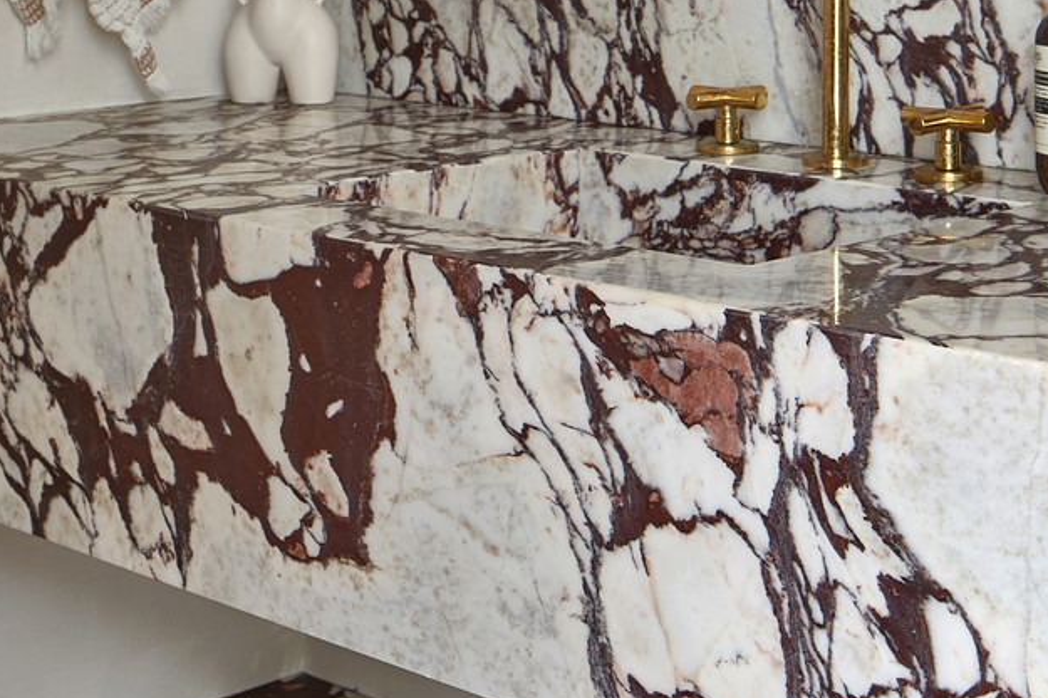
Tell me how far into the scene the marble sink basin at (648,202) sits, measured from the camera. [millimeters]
Close to 2243 mm.
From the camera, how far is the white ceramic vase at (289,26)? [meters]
2.510 m or so.
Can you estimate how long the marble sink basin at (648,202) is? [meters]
Estimated 0.471 m.
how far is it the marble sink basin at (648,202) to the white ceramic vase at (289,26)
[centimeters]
Approximately 42.4 cm.
